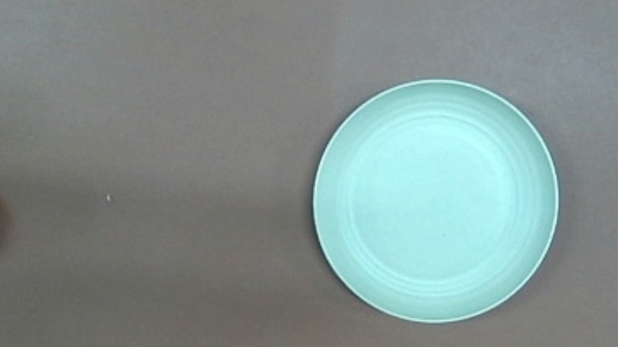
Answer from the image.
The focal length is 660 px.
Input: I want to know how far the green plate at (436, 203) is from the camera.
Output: 62.0 cm
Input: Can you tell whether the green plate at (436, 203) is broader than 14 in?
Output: no
